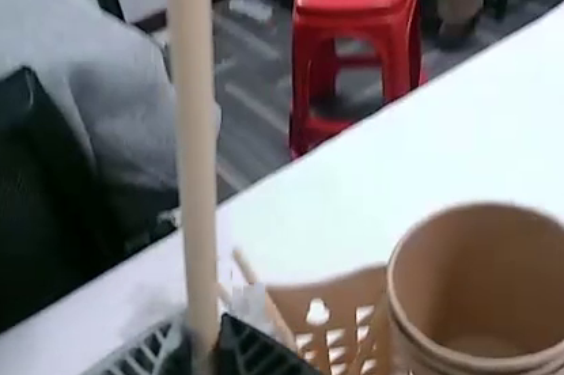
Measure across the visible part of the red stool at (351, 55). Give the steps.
Real span: about 29.5 cm
Edge pixels: (292, 55), (420, 55)
Span in pixels = 420 - 292 = 128 px
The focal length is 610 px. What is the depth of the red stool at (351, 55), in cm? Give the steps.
Distance from the camera = focal length * real span / span in pixels = 610 * 29.5 / 128 = 140.6 cm
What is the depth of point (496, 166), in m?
0.526
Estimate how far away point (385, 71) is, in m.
1.379
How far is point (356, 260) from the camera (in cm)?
49.2
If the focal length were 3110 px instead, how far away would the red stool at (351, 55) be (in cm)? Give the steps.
Distance from the camera = focal length * real span / span in pixels = 3110 * 29.5 / 128 = 716.8 cm
